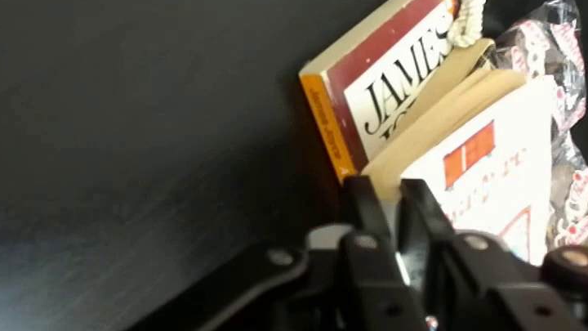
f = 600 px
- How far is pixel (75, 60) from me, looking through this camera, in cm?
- 16.1 cm
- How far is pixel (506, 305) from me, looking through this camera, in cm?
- 9.9 cm
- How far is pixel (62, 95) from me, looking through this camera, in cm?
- 15.9 cm
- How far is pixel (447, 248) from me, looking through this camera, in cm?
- 13.0 cm
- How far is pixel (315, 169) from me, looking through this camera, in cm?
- 23.7 cm
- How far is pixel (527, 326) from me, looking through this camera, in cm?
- 9.4 cm
